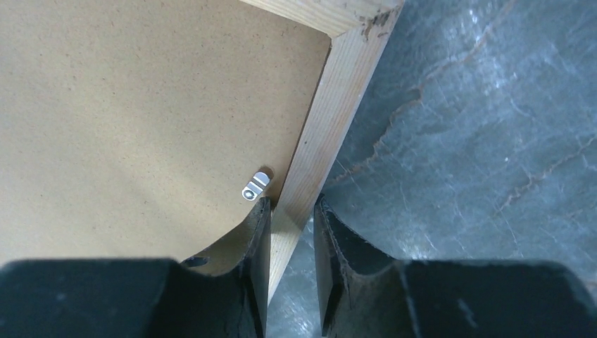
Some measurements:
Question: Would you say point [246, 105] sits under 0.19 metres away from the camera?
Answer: Yep.

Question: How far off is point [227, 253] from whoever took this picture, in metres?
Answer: 0.080 metres.

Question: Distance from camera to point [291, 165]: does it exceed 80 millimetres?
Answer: Yep.

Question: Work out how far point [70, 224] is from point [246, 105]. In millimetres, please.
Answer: 170 millimetres.

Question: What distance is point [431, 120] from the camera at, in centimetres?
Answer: 11.8 centimetres.

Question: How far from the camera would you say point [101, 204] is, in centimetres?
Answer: 19.0 centimetres.

